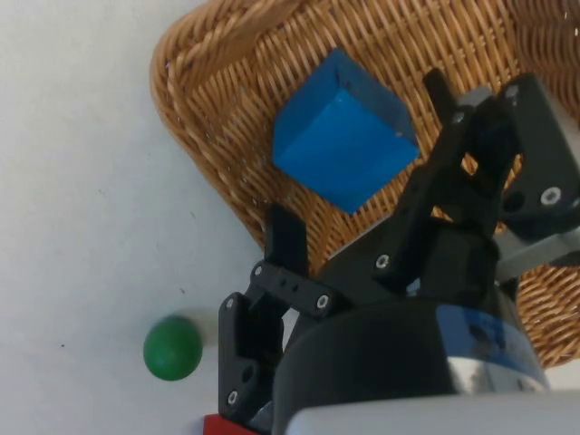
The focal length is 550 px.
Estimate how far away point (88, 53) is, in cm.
29.3
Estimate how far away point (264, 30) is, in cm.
27.4
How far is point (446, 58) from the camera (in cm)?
29.2
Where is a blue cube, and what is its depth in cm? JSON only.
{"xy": [342, 130], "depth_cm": 24.2}
